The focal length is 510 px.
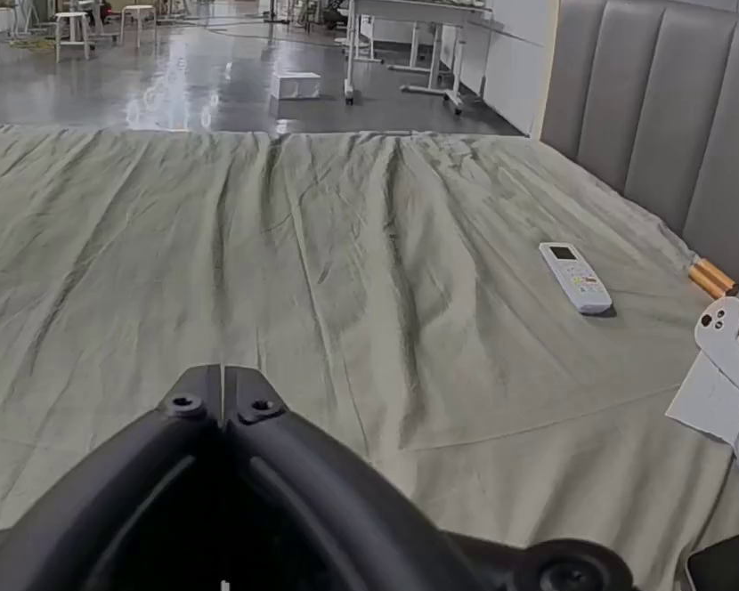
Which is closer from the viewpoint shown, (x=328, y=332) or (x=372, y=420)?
(x=372, y=420)

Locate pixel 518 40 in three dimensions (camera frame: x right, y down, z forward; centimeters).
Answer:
(98.4, -145.3, 276.6)

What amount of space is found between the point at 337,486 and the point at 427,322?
442 mm

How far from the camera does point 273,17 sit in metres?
6.04

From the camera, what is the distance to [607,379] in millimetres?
474

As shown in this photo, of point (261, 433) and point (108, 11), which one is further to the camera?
point (108, 11)

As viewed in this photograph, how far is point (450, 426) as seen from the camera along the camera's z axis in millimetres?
409

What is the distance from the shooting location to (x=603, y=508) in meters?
0.35

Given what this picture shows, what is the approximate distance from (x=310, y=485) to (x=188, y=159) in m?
0.81

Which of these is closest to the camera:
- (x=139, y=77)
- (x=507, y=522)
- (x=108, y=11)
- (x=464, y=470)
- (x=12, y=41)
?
(x=507, y=522)

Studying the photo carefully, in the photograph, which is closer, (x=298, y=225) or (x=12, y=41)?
(x=298, y=225)

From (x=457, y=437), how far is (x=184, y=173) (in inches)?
22.81

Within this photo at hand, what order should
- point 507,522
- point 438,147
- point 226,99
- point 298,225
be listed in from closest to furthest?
point 507,522
point 298,225
point 438,147
point 226,99

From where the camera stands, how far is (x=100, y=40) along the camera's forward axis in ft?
14.72

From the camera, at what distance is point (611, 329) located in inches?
21.36

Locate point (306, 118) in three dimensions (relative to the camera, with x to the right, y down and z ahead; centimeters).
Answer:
(-34.4, -101.2, 277.9)

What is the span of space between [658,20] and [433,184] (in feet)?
1.61

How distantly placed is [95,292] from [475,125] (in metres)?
2.95

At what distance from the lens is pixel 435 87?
3.78 m

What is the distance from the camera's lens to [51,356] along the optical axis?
376mm

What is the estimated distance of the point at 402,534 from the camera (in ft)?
0.23

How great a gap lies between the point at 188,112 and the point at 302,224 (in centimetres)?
249.5

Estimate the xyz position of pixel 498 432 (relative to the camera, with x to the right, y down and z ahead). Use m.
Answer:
(0.108, 0.114, 0.411)
